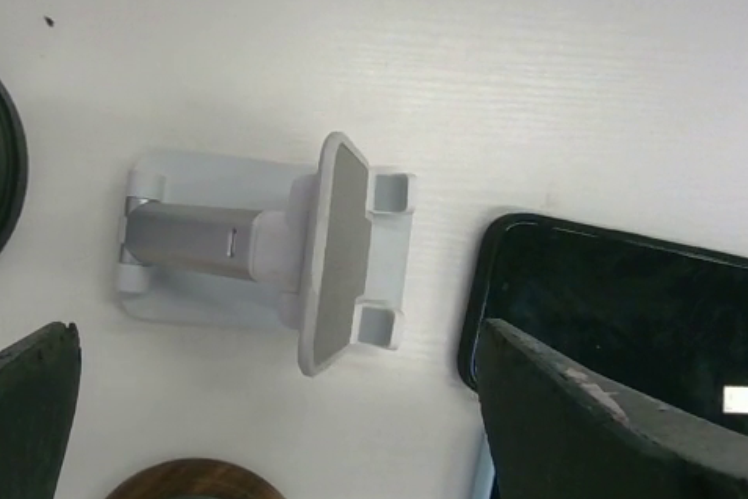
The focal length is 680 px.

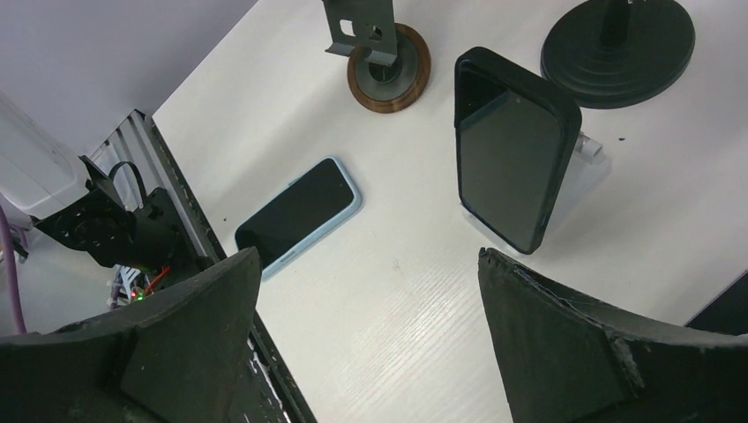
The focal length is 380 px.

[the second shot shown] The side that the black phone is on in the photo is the right.
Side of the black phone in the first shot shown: right.
